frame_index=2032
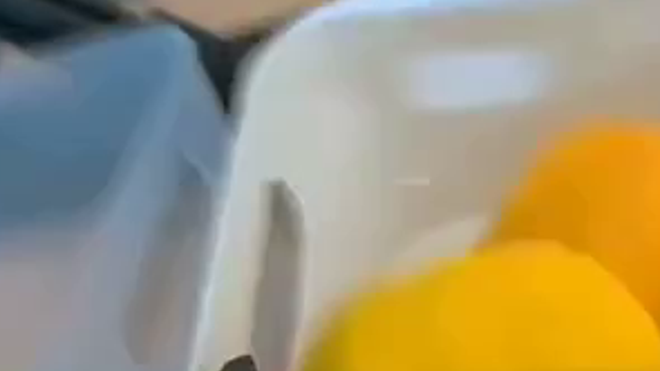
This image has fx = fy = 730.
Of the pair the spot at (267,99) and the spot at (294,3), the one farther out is the spot at (294,3).
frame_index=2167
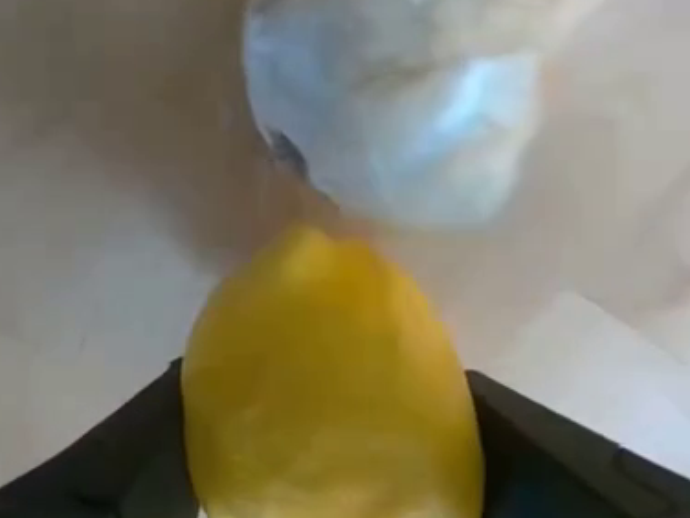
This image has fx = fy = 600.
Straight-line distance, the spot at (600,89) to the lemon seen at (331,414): 3.2 inches.
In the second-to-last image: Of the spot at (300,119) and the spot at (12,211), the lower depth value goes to the spot at (300,119).
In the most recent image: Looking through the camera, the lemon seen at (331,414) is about 3.1 inches away.
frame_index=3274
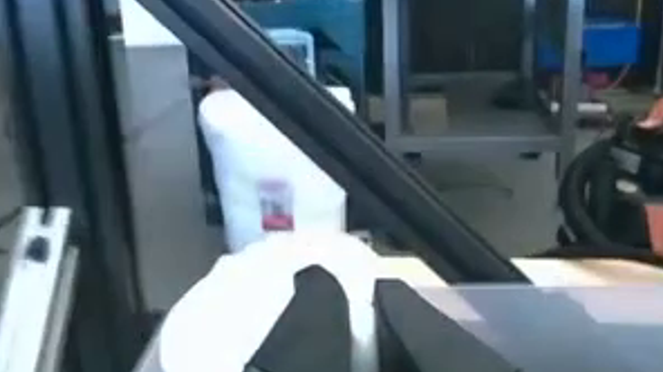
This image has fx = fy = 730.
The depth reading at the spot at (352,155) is 10.8 inches.
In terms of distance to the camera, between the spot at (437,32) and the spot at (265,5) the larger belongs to the spot at (437,32).
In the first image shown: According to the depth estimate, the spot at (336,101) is 7.7 inches from the camera.
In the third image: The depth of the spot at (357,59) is 90.3 inches.
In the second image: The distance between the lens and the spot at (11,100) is 3.9 inches.
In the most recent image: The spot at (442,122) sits 102.9 inches from the camera.
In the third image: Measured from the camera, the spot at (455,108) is 109.6 inches away.
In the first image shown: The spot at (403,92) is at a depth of 7.9 inches.
